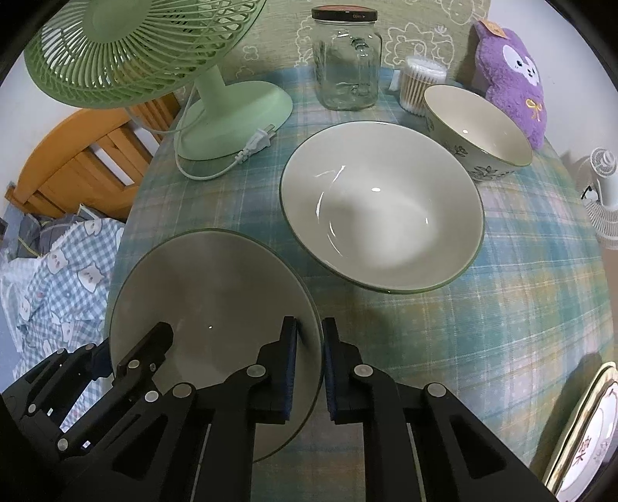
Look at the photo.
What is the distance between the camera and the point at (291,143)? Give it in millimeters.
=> 239 millimeters.
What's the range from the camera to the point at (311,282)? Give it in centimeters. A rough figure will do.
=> 18 centimeters.
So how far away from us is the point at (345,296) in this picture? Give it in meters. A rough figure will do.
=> 0.18 meters.
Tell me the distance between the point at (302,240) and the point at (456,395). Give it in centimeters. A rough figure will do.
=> 17 centimeters.
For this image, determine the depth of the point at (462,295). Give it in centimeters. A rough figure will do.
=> 16 centimeters.
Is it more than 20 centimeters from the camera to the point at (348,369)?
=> No.
